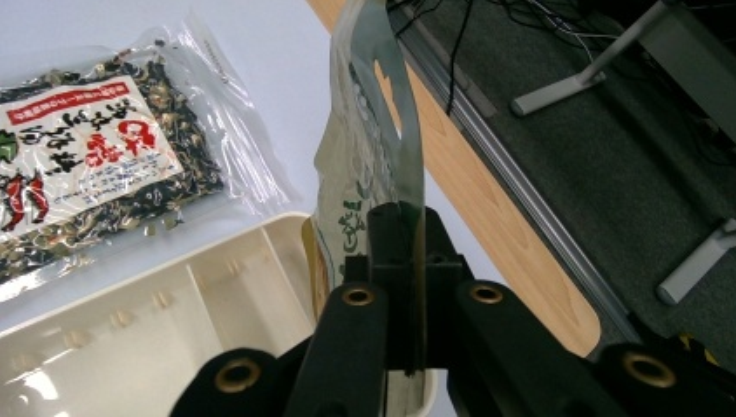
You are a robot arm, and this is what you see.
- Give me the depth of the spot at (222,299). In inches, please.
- 10.4 inches
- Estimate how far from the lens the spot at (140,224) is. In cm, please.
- 26.7 centimetres
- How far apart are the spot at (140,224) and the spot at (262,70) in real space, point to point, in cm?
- 17.7 centimetres
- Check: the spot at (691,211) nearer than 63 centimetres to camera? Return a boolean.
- false
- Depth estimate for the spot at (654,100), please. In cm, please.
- 160.1 centimetres
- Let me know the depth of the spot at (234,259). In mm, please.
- 263 millimetres
